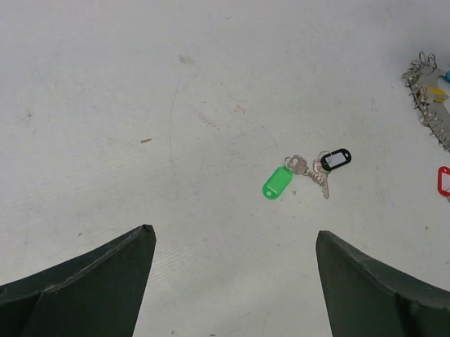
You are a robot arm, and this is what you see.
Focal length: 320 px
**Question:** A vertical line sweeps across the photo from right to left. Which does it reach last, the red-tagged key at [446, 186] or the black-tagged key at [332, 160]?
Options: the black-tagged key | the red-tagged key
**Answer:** the black-tagged key

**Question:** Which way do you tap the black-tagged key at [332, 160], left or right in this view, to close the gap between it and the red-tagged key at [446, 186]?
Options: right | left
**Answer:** right

